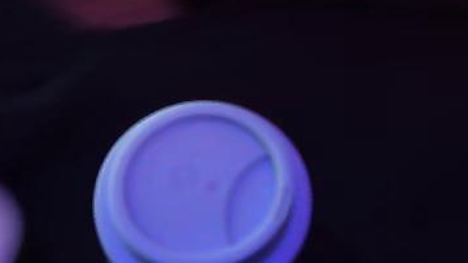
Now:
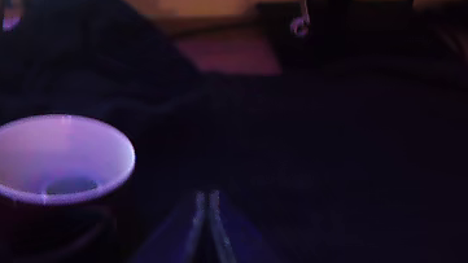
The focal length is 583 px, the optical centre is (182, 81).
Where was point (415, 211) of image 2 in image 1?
[339, 181]
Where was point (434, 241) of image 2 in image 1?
[363, 217]
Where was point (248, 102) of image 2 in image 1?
[140, 65]
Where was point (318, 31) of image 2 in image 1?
out of view
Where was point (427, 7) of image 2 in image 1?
out of view
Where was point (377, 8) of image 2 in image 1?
out of view
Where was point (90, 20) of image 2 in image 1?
out of view
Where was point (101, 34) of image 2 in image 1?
out of view
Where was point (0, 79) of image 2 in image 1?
out of view
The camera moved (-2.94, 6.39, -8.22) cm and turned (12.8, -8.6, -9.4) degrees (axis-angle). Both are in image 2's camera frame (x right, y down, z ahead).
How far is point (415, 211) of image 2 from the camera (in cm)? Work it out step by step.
In image 1: (339, 181)
Lens distortion: small
With the camera's turn undone = (339, 181) rotated by (-12.8, 8.6, 9.4) degrees = (421, 369)
Disparity in y = 369 - 211 = 158 px
Pixels from centre = 369 - 81 = 288 px
Depth = (focal length × move down - pixels from centre × move ahead) / disparity = (583 × 6.39 - 288 × (-8.22)) / 158 = (3725.37 - (-2367.36)) / 158 = 6092.73 / 158 = 38.6 cm
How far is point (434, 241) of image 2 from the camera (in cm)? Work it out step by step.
In image 1: (363, 217)
Lens distortion: small
With the camera's turn undone = (363, 217) rotated by (-12.8, 8.6, 9.4) degrees = (446, 419)
Disparity in y = 419 - 241 = 178 px
Pixels from centre = 419 - 81 = 338 px
Depth = (focal length × move down - pixels from centre × move ahead) / disparity = (583 × 6.39 - 338 × (-8.22)) / 178 = (3725.37 - (-2778.36)) / 178 = 6503.73 / 178 = 36.5 cm
